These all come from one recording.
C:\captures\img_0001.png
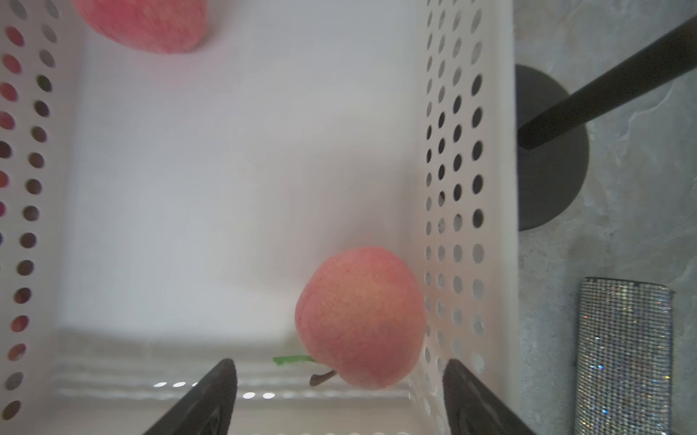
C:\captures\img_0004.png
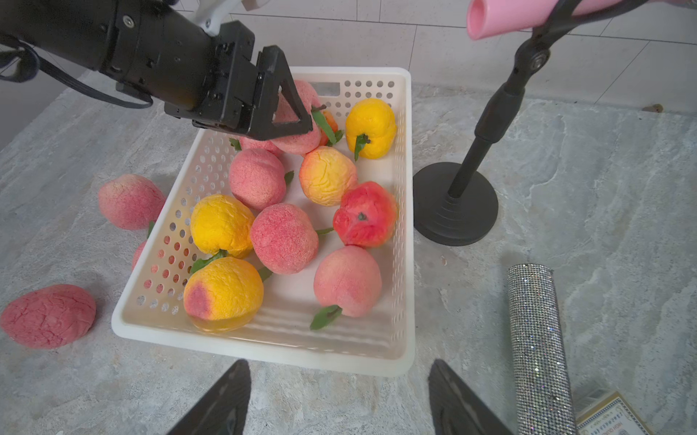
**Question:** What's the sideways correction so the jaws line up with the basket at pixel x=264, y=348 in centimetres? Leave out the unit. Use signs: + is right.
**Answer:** -6

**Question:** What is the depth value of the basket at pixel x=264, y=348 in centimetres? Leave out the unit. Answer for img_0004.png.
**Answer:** 19

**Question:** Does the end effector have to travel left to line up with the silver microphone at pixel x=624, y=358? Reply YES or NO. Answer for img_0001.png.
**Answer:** NO.

